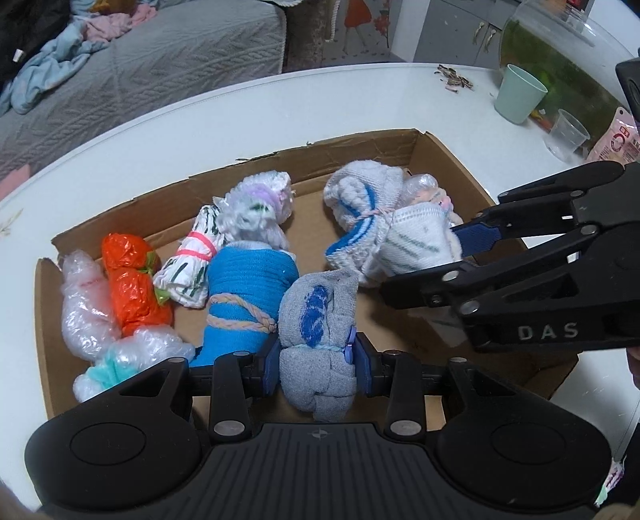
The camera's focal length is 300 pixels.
Measured from the camera, the green cup located at (518, 94) is 12.5 in away.
Of the two, the shallow cardboard box located at (452, 160) and the surface at (281, 292), the one nearest the camera is the surface at (281, 292).
In terms of distance to the camera, between the surface at (186, 54) and the surface at (89, 186) the larger belongs to the surface at (186, 54).
